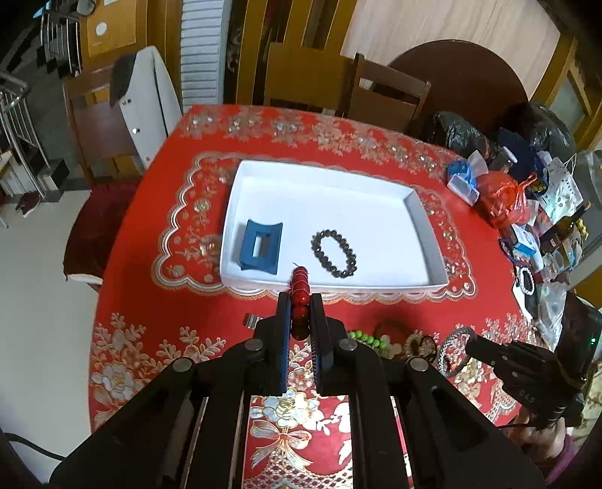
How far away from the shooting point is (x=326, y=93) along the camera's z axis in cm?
85.4

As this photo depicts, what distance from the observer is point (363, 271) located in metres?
0.328

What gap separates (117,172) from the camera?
1.036 meters

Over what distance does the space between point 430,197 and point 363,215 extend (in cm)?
22.8

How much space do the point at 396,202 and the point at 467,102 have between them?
107.5 cm

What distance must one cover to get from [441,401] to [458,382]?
344mm

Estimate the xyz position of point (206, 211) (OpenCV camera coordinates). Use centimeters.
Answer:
(-13.9, -5.2, 33.1)

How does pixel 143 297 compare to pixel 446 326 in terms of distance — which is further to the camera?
pixel 446 326

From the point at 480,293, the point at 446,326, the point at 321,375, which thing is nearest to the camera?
the point at 321,375

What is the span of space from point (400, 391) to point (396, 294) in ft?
0.938

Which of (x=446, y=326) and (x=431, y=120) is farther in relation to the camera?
(x=431, y=120)

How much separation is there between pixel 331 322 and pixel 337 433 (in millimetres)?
220

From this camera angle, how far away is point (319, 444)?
0.195 meters

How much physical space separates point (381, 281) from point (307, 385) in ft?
0.590

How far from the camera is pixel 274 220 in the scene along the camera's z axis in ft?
1.128

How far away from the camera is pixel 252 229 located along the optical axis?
29.7 cm

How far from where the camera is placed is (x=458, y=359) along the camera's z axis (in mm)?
278

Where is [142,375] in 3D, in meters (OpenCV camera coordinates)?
(-0.182, 0.152, 0.194)

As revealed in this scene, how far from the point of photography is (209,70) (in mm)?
758

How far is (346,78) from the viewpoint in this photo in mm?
783

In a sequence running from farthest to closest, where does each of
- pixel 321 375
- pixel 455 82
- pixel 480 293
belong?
pixel 455 82
pixel 480 293
pixel 321 375

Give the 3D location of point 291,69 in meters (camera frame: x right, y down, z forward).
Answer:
(-0.028, -0.742, 0.764)

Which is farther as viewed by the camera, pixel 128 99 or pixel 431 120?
pixel 431 120
